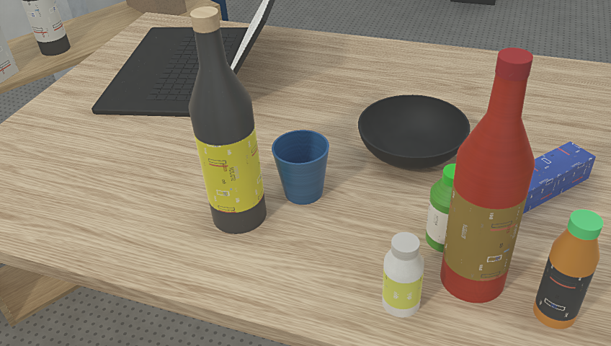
* **d(the laptop at (171, 69), the spot at pixel (10, 140)):** 31.5 cm
* **deeper object, the bottle at (568, 270) vs the cup at (301, 176):** the cup
* **the bowl at (413, 130) z distance from camera:** 93.3 cm
